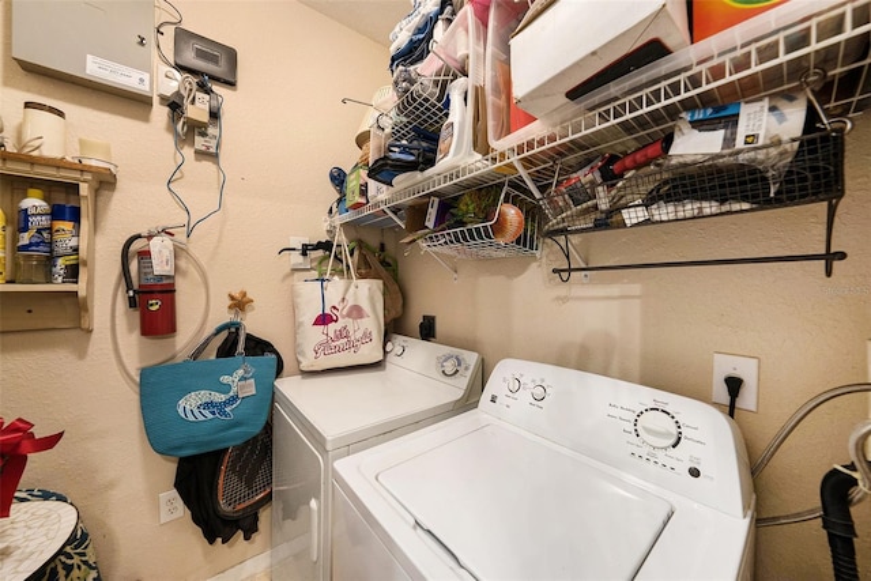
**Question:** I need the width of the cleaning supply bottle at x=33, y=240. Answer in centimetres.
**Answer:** 9.9

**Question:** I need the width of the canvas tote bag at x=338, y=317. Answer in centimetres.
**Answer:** 36.3

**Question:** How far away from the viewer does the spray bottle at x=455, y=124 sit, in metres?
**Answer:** 1.019

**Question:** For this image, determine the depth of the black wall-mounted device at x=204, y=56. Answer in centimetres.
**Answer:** 143.1

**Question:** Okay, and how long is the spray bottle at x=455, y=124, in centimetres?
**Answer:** 22.3

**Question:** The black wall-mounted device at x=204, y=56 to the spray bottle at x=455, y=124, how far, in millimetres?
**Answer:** 1109

